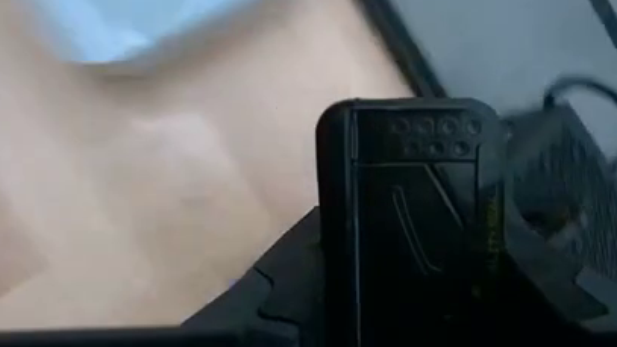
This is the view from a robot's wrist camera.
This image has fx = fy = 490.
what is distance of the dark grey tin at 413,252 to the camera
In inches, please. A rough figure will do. 3
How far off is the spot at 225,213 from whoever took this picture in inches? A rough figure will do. 15
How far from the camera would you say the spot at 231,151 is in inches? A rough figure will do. 15
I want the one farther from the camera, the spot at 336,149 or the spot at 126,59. spot at 126,59
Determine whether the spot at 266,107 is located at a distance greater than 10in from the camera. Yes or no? Yes
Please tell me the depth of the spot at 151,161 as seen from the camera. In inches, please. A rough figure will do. 15
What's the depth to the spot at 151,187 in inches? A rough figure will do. 14
